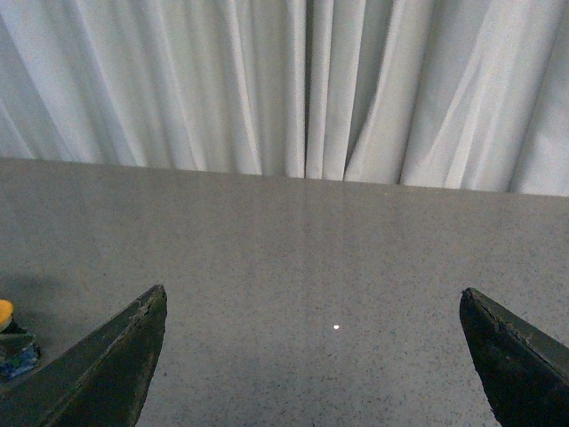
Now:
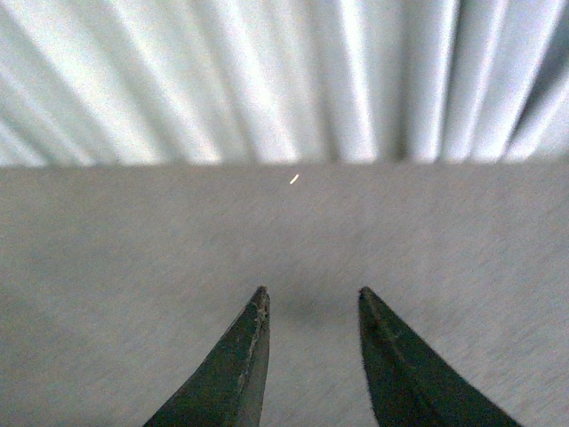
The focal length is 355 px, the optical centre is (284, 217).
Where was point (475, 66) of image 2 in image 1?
[318, 109]
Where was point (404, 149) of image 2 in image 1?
[281, 169]
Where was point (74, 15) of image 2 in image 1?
[54, 34]
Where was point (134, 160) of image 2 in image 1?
[73, 156]
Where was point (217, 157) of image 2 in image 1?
[143, 161]
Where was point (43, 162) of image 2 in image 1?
out of view
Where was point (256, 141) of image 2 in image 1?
[175, 151]
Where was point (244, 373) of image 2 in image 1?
on the gripper
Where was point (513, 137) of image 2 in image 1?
[348, 164]
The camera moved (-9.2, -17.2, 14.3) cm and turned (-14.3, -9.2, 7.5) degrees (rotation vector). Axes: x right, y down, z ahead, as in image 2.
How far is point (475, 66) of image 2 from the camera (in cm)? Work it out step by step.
Same point in image 1: (318, 109)
Lens distortion: small
Without the rotation = (318, 109) rotated by (14.3, 9.2, -7.5) degrees = (362, -11)
Disparity in x = 362 − 475 = -113 px
Pixels from centre = 362 − 284 = 78 px
Depth = (focal length × move right − pixels from centre × move ahead) / disparity = (355 × (-9.2) − 78 × 14.3) / (-113) = (-3266 − 1115.4) / (-113) = -4381.4 / (-113) = 38.8 cm
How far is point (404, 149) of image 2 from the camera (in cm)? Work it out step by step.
Same point in image 1: (281, 169)
Lens distortion: small
Without the rotation = (281, 169) rotated by (14.3, 9.2, -7.5) degrees = (327, 70)
Disparity in y = 70 − 149 = -79 px
Pixels from centre = 70 − 217 = -147 px
Depth = (focal length × move down − pixels from centre × move ahead) / disparity = (355 × (-17.2) − (-147) × 14.3) / (-79) = (-6106 − (-2102.1)) / (-79) = -4003.9 / (-79) = 50.7 cm
